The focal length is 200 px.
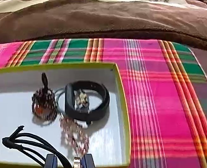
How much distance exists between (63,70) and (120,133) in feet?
0.383

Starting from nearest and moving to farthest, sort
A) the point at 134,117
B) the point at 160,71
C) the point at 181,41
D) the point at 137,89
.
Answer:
the point at 134,117, the point at 137,89, the point at 160,71, the point at 181,41

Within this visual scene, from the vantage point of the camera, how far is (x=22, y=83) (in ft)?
0.875

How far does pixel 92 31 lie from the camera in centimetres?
66.2

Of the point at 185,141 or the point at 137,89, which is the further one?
the point at 137,89

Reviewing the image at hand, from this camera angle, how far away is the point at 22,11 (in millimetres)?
723

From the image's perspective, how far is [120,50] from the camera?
1.168ft

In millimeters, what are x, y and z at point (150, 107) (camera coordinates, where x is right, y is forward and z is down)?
(60, 243, 28)

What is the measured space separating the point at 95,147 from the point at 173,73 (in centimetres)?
18.2

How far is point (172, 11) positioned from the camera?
0.751 metres

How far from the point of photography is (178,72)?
0.304 m

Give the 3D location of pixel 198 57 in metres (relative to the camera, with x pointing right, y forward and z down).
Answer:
(0.362, 0.671, -0.109)

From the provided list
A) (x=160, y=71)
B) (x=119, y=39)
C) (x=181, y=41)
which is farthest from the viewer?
(x=181, y=41)

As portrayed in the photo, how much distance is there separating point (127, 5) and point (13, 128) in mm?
746

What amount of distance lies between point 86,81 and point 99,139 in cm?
8.3

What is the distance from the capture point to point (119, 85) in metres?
0.237

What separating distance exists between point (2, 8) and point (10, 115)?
2.498 ft

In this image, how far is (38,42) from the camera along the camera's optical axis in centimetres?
38.8

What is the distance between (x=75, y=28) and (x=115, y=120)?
51.7cm

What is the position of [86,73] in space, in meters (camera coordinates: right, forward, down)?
(-0.022, 0.265, -0.014)

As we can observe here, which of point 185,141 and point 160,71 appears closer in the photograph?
point 185,141

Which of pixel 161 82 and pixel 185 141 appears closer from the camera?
pixel 185 141

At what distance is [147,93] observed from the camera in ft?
0.861
